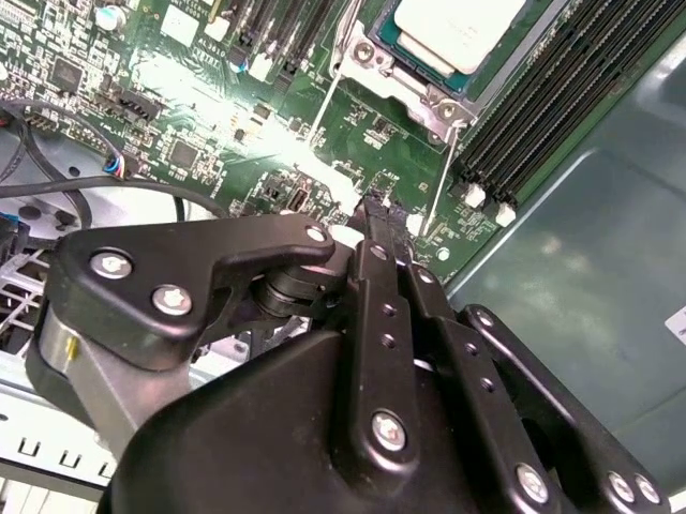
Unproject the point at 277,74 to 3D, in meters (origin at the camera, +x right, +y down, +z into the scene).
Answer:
(-0.026, -0.075, 0.175)

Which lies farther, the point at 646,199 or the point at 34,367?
the point at 646,199

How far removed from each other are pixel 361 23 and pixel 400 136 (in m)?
0.053

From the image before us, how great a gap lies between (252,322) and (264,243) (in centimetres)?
2.1

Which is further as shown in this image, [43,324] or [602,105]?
[602,105]

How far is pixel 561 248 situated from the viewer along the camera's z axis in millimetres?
192

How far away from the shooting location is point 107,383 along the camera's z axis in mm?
64

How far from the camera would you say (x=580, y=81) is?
19.1 centimetres

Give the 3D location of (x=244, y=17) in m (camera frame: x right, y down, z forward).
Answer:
(-0.039, -0.097, 0.172)

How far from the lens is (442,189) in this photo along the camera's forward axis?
221mm

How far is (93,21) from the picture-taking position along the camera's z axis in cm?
17.8

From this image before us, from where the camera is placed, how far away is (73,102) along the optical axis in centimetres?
19.5

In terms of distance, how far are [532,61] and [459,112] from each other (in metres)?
0.037

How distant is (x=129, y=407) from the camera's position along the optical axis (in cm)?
6.3

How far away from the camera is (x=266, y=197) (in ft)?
0.731

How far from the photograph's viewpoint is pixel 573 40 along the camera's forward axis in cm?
18.2

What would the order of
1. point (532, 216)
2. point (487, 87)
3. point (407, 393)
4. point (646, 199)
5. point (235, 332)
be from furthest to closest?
1. point (532, 216)
2. point (487, 87)
3. point (646, 199)
4. point (235, 332)
5. point (407, 393)

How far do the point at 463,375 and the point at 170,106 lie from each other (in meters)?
0.179

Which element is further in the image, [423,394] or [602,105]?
[602,105]

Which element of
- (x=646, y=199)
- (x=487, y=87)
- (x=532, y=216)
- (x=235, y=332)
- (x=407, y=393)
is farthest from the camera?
(x=532, y=216)

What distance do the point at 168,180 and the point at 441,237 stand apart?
148 millimetres

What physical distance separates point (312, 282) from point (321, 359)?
34mm

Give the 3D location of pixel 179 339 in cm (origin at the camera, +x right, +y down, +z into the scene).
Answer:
(-2.5, 1.3, 6.6)
